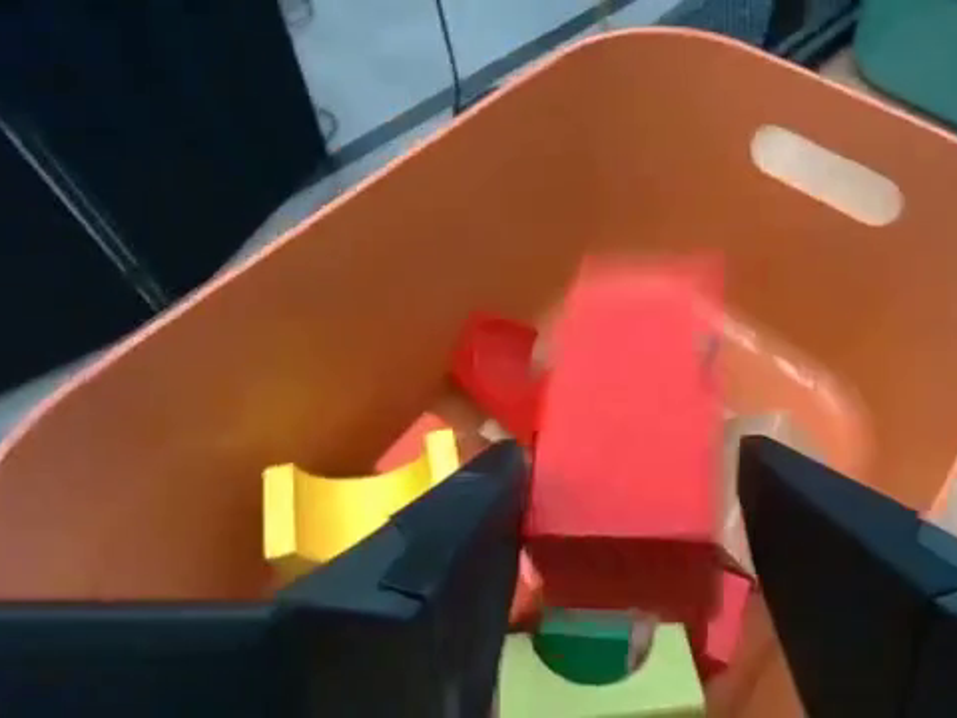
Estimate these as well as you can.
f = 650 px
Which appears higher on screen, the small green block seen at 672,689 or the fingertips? The fingertips
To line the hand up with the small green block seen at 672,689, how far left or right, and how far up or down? Right 2.1 cm / down 10.1 cm
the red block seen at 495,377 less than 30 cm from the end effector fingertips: Yes
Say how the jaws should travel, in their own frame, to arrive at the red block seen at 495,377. Left 3.8 cm / down 3.2 cm / forward 13.0 cm
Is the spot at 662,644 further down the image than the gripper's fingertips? Yes
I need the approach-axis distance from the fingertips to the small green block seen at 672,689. About 5.1 cm
